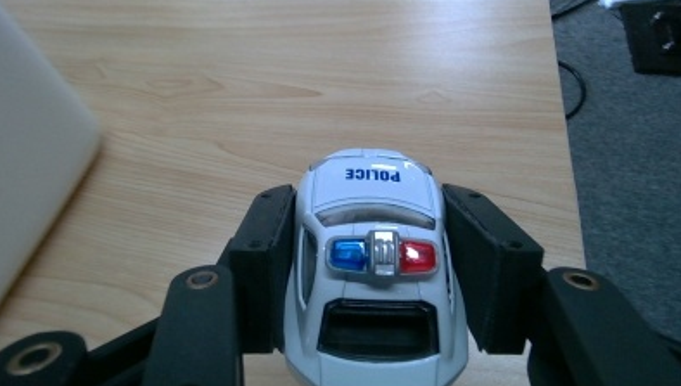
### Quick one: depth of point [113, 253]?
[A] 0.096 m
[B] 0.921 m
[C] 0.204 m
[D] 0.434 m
[C] 0.204 m

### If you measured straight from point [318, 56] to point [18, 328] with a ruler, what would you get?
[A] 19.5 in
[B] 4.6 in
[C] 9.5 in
[C] 9.5 in

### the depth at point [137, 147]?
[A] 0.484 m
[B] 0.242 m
[B] 0.242 m

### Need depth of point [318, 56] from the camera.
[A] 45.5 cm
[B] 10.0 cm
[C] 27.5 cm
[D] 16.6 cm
[C] 27.5 cm

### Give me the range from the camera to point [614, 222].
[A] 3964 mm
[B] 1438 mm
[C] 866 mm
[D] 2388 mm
[C] 866 mm

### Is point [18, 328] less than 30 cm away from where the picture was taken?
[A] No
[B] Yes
[B] Yes

